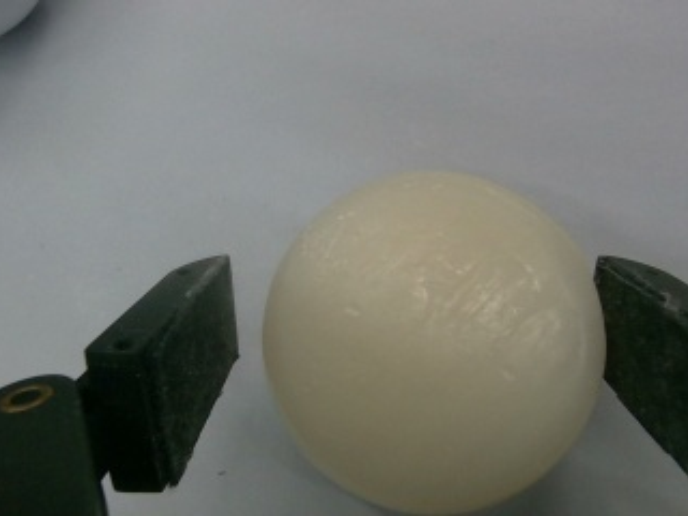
The spot at pixel 443,228 vs the spot at pixel 106,95: is the first one nearer the camera?
(A) Yes
(B) No
(A) Yes
distance from camera to the cream ball @ 435,340?
(A) 8.0 cm
(B) 12.2 cm
(A) 8.0 cm
Looking at this photo, what's the depth of the spot at pixel 269,222?
(A) 4.4 cm
(B) 7.6 cm
(C) 13.1 cm
(C) 13.1 cm
Estimate, in the real 3D scene, the distance from the spot at pixel 480,87 to the cream ball @ 435,340.
(A) 8.5 cm
(B) 28.5 cm
(C) 4.7 cm
(D) 15.6 cm
(A) 8.5 cm
How far back from the lens is the spot at pixel 439,209?
(A) 16.7 cm
(B) 8.8 cm
(B) 8.8 cm
How far is the spot at pixel 620,175 from me, looking through this camera?
(A) 11.7 cm
(B) 7.3 cm
(A) 11.7 cm
What's the depth of the spot at pixel 499,76 in this frame?
(A) 52.3 cm
(B) 13.2 cm
(C) 26.2 cm
(D) 6.6 cm
(B) 13.2 cm
